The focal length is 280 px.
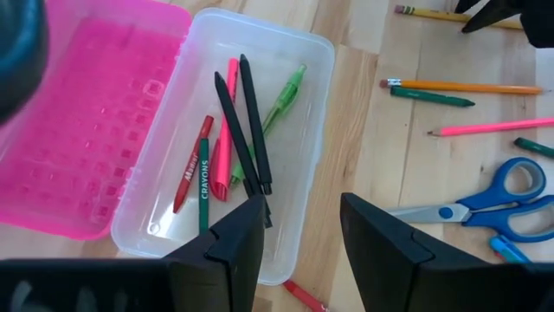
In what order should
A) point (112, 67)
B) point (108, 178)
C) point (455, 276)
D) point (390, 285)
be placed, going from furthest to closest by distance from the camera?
point (112, 67) > point (108, 178) > point (390, 285) > point (455, 276)

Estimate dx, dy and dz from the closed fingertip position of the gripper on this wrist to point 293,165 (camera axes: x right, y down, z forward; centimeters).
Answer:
(0.3, -1.3, 14.4)

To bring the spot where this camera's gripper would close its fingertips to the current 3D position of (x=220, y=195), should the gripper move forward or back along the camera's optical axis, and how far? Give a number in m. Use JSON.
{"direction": "forward", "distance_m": 0.121}

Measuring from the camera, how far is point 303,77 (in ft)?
0.92

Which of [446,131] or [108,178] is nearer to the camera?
[108,178]

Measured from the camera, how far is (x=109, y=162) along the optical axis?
0.24m

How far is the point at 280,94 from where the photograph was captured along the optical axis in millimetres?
269

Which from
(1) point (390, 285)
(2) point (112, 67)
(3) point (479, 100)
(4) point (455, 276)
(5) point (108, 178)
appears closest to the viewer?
(4) point (455, 276)

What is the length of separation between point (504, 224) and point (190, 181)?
276mm

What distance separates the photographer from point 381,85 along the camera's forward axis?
0.29 meters

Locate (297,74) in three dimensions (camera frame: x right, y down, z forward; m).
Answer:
(0.018, -0.083, 0.275)

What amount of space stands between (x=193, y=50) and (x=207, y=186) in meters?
0.12

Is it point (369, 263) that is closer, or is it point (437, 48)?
point (369, 263)

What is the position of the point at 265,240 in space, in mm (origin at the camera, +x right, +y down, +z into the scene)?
(-11, 67, 230)

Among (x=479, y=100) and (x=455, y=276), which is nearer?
(x=455, y=276)

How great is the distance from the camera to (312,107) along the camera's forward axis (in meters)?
0.27

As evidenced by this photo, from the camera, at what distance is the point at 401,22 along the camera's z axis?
0.32 m

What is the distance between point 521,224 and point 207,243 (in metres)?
0.31

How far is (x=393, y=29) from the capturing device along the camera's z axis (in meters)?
0.32

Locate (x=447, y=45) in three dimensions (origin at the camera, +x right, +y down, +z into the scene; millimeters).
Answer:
(190, -128, 314)

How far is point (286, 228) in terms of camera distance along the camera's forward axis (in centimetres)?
23.4

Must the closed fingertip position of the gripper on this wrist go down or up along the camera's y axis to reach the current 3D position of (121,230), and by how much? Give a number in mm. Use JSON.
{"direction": "down", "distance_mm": 32}

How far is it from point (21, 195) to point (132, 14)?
192 millimetres

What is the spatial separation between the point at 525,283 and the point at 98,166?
277 millimetres

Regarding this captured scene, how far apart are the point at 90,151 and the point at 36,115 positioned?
0.200ft

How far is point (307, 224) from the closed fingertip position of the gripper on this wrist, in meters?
0.14

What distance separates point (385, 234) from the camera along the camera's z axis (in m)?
0.07
